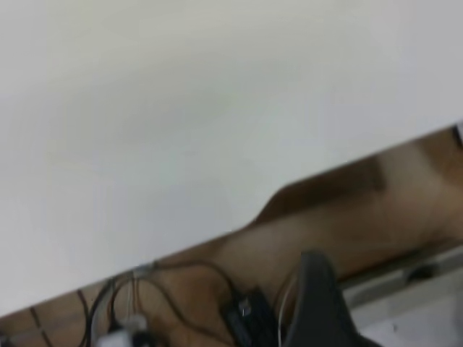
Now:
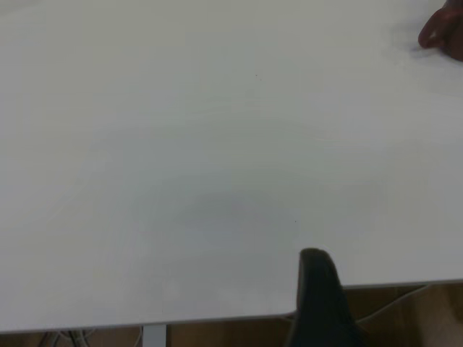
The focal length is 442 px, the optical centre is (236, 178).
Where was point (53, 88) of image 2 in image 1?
out of view
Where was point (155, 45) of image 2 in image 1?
out of view
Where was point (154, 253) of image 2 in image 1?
[83, 207]
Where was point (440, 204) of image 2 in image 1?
[374, 67]
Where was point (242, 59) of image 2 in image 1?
out of view
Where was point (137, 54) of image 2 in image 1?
out of view
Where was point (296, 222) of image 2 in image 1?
[227, 130]
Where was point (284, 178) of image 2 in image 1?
[202, 83]
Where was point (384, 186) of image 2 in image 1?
[312, 62]
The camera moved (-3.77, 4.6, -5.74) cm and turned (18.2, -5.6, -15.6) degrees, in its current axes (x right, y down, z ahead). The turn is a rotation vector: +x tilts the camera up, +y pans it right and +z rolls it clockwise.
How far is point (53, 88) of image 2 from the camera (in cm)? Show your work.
Same point in image 1: out of view, so can't triangulate
Depth by eye: about 55.8 cm
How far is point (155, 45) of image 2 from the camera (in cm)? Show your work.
Same point in image 1: out of view, so can't triangulate
Depth by eye: about 58.5 cm
